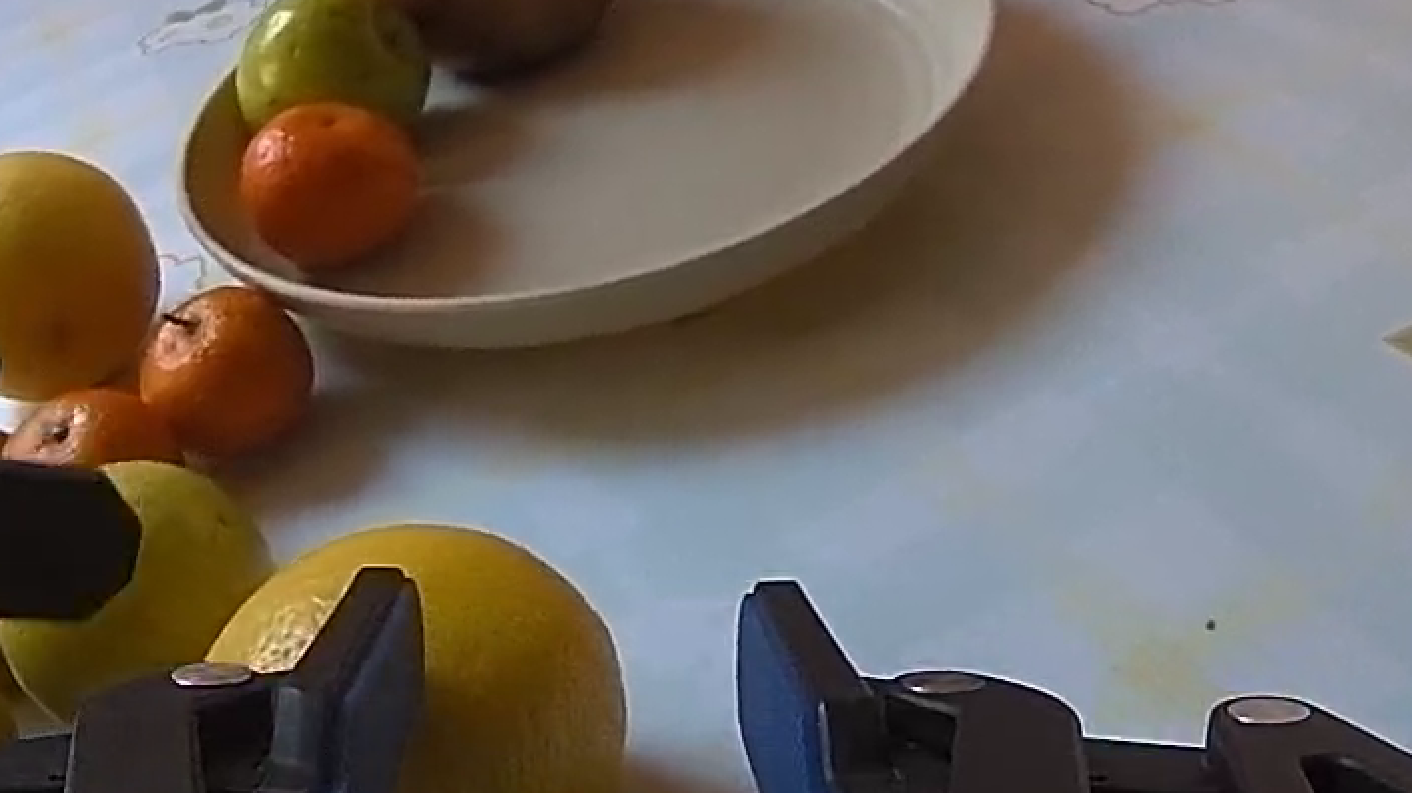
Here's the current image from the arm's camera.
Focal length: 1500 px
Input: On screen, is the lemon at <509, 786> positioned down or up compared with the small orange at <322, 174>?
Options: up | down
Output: down
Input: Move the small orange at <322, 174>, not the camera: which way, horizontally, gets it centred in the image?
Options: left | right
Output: right
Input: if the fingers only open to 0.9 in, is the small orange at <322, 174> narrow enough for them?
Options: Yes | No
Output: No
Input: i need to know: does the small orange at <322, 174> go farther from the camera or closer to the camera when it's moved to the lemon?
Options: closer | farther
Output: closer
